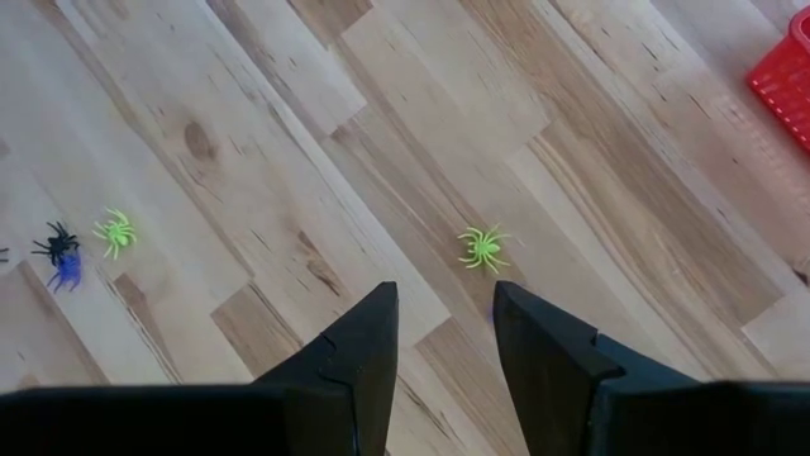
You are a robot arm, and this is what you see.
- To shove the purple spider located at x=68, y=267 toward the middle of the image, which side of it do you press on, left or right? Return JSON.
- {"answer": "left"}
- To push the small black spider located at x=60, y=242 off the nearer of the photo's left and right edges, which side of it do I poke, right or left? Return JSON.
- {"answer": "right"}
